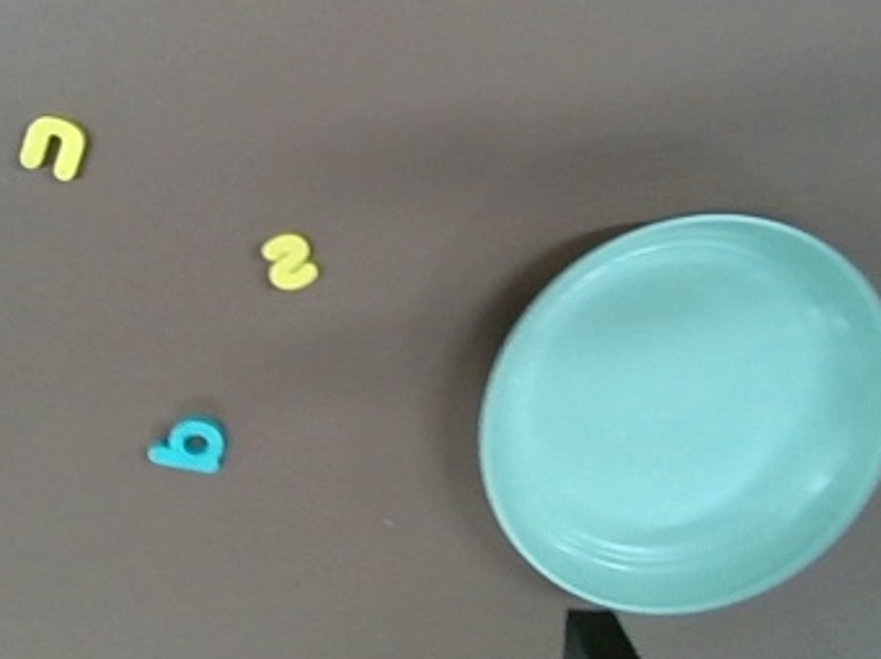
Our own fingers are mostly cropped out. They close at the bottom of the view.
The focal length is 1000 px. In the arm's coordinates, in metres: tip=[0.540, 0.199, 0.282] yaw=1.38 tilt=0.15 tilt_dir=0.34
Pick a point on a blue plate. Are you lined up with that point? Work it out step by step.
Blue plate: pixel (693, 399)
Going straight down, the gripper lands at: (265, 248)
Gap right in the image ≈ 0.201 m
Gap up in the image ≈ -0.081 m
Image right, in the arm's axes = (cos(yaw), sin(yaw)) = (cos(1.38), sin(1.38)) = (0.190, 0.982)
Image up, in the arm's axes = (-sin(yaw), cos(yaw)) = (-0.982, 0.190)
Move = gap right * image right + gap up * image up = 0.201 * (0.190, 0.982) + (-0.081) * (-0.982, 0.190) = (0.118, 0.182) m
Target = tip + move = (0.540, 0.199) + (0.118, 0.182) = (0.658, 0.381) m
Length of the move = sqrt(0.118^2 + 0.182^2) = 0.217 m
Lined up (within 0.02 m)? 0.217 >= 0.02, so no
